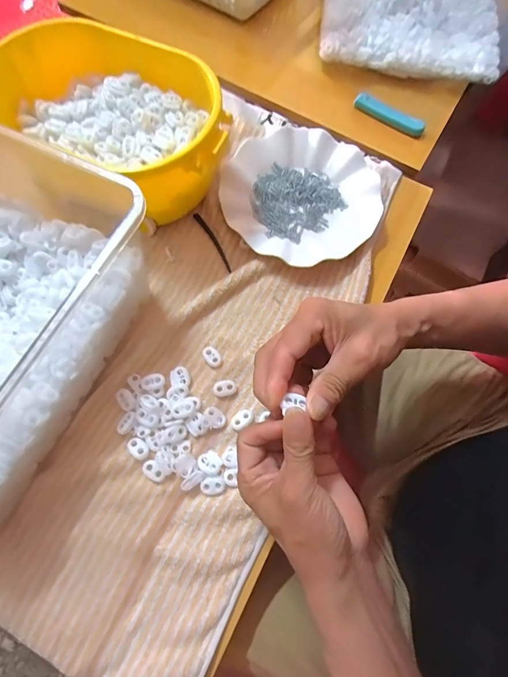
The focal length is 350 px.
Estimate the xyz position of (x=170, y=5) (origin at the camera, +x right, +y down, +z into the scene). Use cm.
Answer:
(-12.8, -51.1, 54.2)

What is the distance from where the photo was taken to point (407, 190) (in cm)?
46.2

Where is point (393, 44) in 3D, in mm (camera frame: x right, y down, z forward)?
(194, -409, 492)

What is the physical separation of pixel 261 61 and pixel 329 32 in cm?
10.2

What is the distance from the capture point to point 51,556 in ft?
0.99

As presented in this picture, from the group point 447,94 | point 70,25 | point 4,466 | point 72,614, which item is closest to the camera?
point 4,466

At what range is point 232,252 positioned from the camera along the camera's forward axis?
0.40 meters

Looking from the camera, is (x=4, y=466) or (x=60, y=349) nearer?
(x=4, y=466)

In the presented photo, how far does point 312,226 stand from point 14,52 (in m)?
0.36

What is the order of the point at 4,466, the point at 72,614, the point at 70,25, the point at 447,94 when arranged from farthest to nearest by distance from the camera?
1. the point at 447,94
2. the point at 70,25
3. the point at 72,614
4. the point at 4,466

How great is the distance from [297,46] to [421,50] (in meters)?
0.18

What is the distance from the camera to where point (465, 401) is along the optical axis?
0.41m

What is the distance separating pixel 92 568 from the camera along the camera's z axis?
29.7cm

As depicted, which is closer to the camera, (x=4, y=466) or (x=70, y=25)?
(x=4, y=466)

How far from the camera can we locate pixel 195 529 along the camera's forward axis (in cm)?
30.8

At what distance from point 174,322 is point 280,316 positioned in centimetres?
11.2

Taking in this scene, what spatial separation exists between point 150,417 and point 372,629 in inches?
9.08

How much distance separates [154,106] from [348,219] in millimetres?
244

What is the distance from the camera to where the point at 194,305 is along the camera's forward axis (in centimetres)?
36.5

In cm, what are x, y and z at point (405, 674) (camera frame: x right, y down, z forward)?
(10.1, 22.5, 23.6)

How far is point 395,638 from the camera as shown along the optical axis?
0.25m

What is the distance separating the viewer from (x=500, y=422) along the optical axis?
395 mm

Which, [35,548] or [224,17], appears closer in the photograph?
[35,548]
